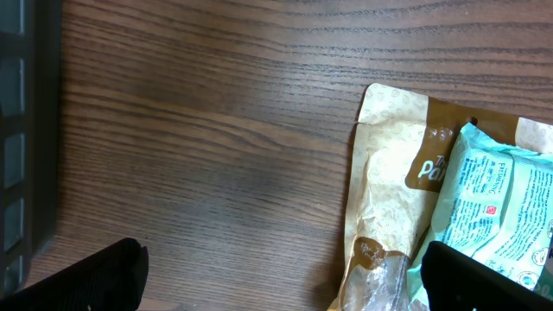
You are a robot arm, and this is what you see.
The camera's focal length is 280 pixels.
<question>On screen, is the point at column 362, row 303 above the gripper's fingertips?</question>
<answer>No</answer>
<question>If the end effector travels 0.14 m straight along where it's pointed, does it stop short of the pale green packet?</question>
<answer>No</answer>
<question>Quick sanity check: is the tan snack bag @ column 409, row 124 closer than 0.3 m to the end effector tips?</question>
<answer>Yes</answer>
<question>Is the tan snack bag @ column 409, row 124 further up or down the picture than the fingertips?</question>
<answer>Up</answer>
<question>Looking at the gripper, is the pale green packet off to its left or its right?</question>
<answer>right</answer>
